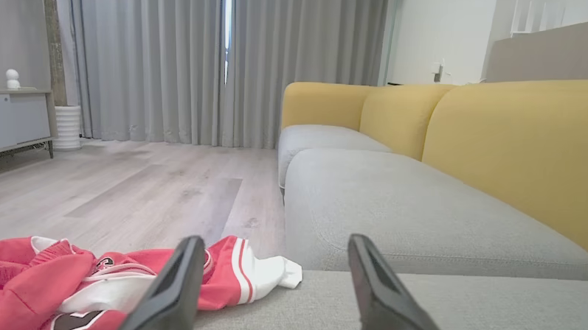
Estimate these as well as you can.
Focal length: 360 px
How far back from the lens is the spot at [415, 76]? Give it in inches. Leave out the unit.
108
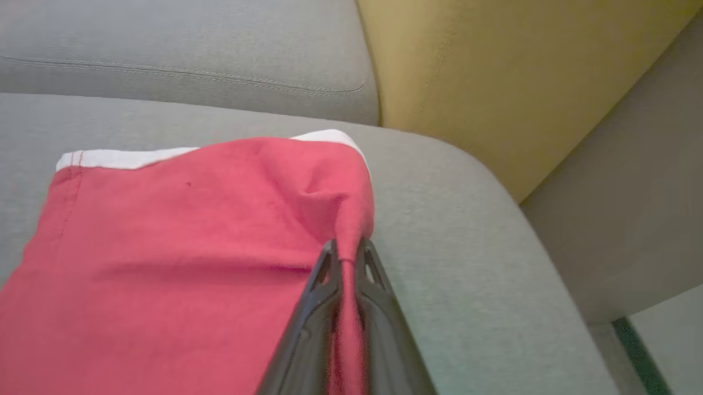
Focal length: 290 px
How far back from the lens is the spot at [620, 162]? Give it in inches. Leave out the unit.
16
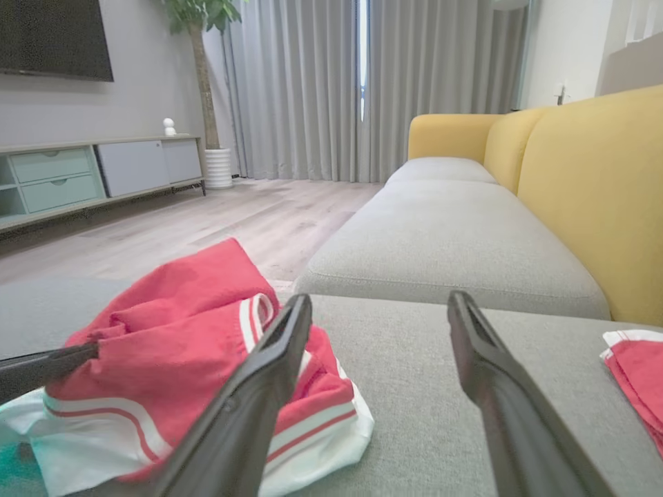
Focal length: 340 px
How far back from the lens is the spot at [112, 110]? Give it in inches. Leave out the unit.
105
